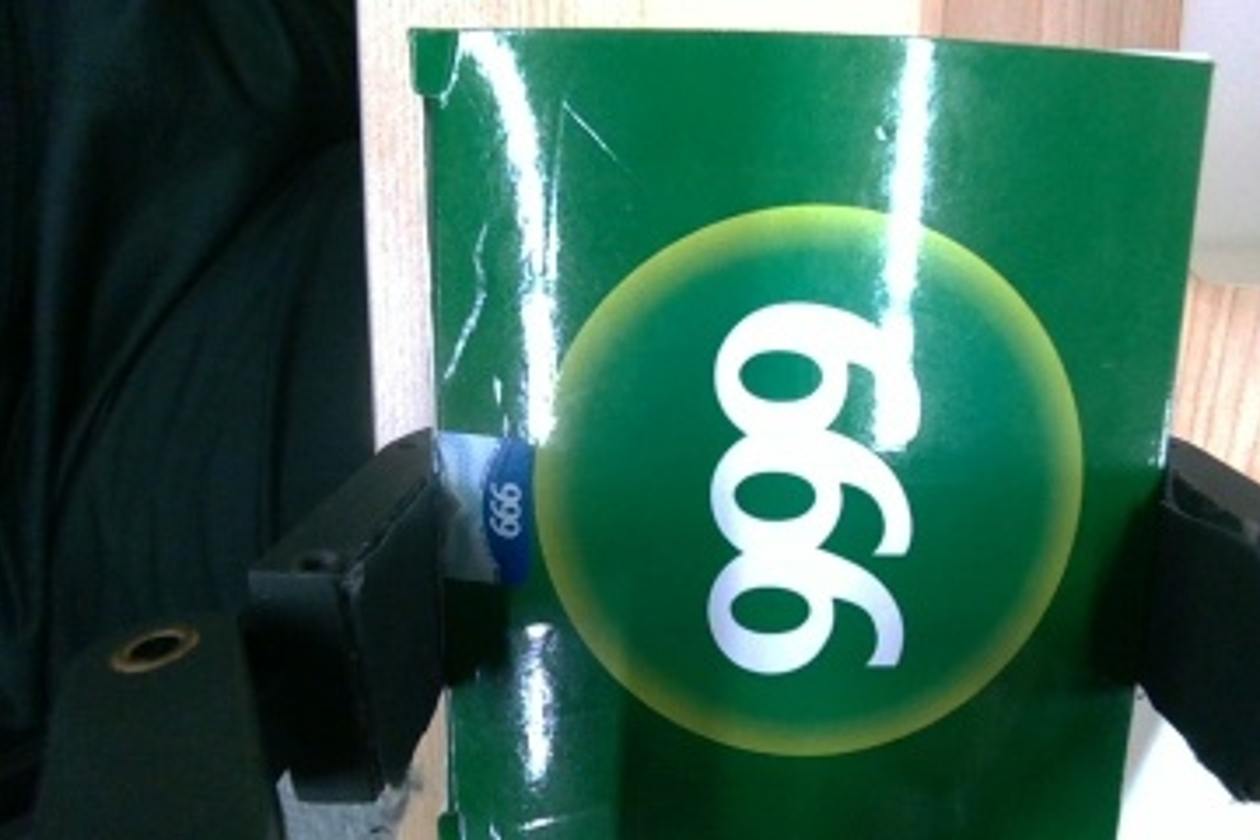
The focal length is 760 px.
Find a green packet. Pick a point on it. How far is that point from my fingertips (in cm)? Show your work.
Where the fingertips would meet: pixel (776, 463), depth ≈ 11.2 cm
Green packet: pixel (806, 246), depth ≈ 7.0 cm
Ahead = object depth - fingertip depth = 7.0 - 11.2 = -4.2 cm
Right of the fingertips ≈ -0.1 cm
Down from the fingertips ≈ -2.2 cm
Distance = √(ahead² + right² + down²) = √((-4.2)² + (-0.1)² + (-2.2)²) = 4.7 cm
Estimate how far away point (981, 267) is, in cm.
7.1
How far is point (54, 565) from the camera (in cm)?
25.4
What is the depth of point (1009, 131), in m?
0.068
